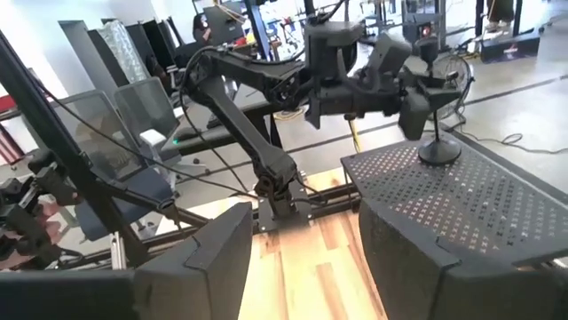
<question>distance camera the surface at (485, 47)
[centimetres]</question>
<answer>350.0 centimetres.</answer>
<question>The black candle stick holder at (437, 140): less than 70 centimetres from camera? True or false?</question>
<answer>True.</answer>
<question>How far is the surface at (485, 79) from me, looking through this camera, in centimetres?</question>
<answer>319.5 centimetres.</answer>
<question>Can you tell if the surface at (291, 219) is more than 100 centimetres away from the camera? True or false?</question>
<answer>False.</answer>
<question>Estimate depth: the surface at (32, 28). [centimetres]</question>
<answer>375.5 centimetres.</answer>
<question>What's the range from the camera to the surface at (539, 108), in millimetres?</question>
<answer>2377 millimetres.</answer>
